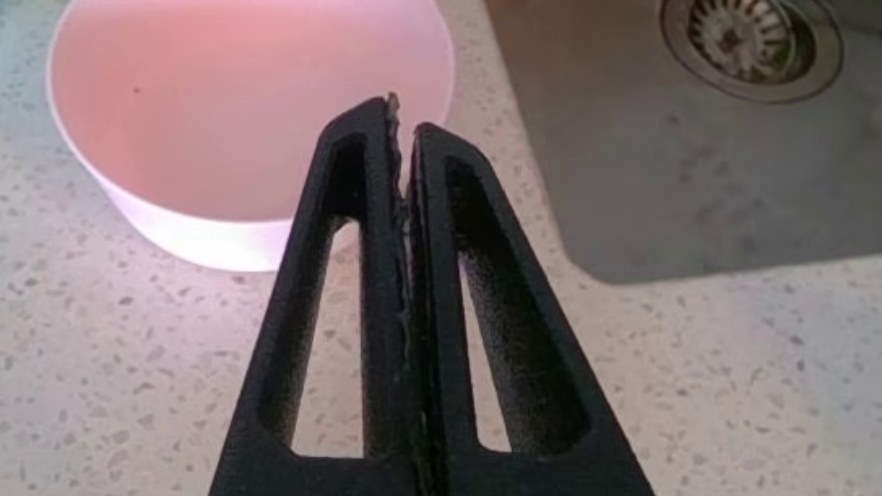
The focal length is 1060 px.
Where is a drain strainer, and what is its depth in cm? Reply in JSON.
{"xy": [752, 36], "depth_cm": 71.1}
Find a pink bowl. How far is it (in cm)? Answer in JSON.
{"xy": [247, 23], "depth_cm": 36.8}
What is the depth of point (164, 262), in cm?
33.4
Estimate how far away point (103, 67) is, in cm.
34.5
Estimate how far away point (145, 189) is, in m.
0.34
